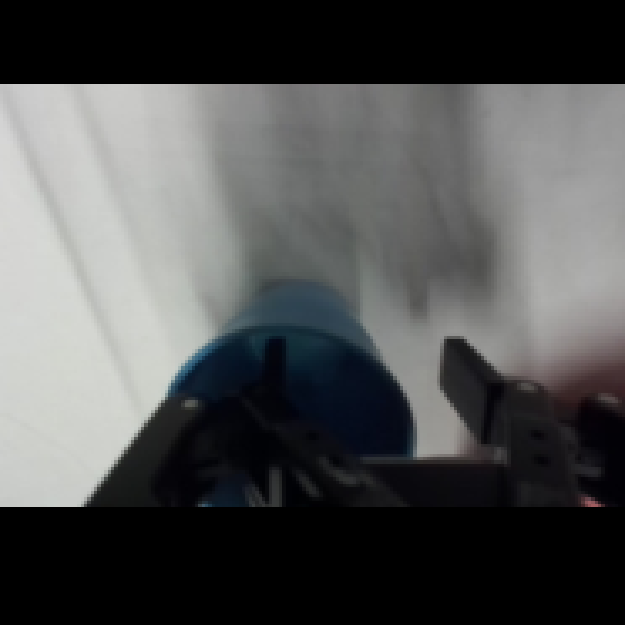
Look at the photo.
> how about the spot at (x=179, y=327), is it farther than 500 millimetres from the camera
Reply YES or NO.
NO.
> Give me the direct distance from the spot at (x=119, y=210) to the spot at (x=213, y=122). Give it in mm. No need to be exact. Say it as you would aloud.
Sixty millimetres.
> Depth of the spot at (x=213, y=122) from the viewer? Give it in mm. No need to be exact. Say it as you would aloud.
One hundred sixty-nine millimetres.
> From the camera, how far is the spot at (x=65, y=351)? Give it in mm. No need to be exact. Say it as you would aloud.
Two hundred twelve millimetres.
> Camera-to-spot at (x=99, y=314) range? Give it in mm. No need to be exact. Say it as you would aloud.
Two hundred three millimetres.
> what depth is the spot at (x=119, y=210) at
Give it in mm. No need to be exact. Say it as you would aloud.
One hundred eighty-four millimetres.
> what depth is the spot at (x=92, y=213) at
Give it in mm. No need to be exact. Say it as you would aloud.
One hundred eighty-five millimetres.
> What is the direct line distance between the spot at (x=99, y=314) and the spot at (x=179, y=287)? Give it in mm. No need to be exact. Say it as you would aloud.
Forty-six millimetres.
